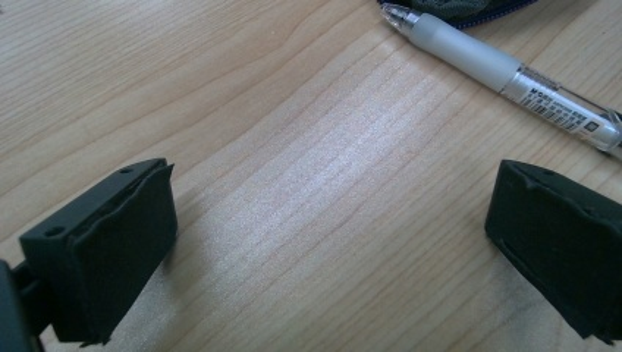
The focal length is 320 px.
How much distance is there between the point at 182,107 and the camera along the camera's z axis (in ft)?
0.373

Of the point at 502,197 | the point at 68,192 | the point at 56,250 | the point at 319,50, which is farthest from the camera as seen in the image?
the point at 319,50

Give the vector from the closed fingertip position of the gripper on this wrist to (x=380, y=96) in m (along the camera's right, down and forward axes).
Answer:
(0.016, -0.031, 0.005)

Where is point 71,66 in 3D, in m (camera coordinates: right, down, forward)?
(-0.091, -0.042, 0.120)

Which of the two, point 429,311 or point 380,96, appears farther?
point 380,96

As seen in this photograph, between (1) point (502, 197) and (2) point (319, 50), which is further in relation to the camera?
(2) point (319, 50)

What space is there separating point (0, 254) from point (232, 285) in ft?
0.231

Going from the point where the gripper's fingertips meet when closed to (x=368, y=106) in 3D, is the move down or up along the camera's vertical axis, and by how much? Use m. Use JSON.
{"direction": "up", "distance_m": 0.027}

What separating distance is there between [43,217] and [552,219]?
139mm

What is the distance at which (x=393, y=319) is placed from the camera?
89mm

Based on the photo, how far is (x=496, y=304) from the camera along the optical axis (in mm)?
91

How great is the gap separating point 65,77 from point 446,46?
143mm

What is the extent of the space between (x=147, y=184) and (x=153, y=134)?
4.2 centimetres

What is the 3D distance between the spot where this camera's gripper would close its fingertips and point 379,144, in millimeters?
19

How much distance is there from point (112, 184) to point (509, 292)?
0.109 meters

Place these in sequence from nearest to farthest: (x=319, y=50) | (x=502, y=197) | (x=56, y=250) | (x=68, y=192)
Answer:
(x=56, y=250) < (x=502, y=197) < (x=68, y=192) < (x=319, y=50)

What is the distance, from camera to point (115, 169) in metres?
0.105

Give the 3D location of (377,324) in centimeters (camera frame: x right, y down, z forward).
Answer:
(1.9, 4.1, 8.8)

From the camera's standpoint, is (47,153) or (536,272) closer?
(536,272)

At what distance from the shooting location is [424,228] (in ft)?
0.324

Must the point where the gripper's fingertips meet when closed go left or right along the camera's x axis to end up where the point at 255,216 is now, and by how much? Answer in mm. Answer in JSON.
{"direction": "left", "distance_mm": 27}

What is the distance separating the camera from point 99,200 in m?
0.065

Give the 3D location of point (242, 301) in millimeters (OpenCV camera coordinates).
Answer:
(-19, 36, 90)

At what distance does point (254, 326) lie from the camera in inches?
3.45

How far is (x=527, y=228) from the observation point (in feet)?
0.243

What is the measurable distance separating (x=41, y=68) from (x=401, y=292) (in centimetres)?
15.1

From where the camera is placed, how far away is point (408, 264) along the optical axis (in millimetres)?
94
